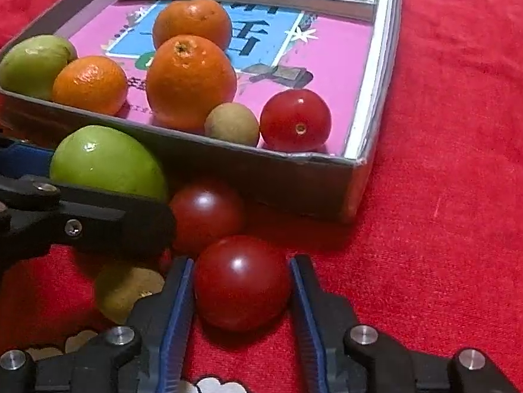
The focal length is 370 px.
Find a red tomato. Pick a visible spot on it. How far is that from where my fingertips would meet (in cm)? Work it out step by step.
Where the fingertips would meet: pixel (246, 271), depth ≈ 12.9 cm
Red tomato: pixel (242, 282), depth ≈ 10.4 cm
Forward = object depth − fingertip depth = 10.4 − 12.9 = -2.5 cm
Right of the fingertips ≈ -0.1 cm
Down from the fingertips ≈ -0.4 cm
Straight-line distance = √(forward² + right² + down²) = √((-2.5)² + (-0.1)² + (-0.4)²) = 2.5 cm
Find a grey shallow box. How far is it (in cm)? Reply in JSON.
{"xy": [284, 166], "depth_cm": 11.8}
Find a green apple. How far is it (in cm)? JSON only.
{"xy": [109, 163], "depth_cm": 12.0}
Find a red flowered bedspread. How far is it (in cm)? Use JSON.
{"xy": [516, 172], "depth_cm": 13.4}
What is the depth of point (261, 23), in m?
0.221
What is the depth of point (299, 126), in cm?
13.4
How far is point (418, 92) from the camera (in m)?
0.167
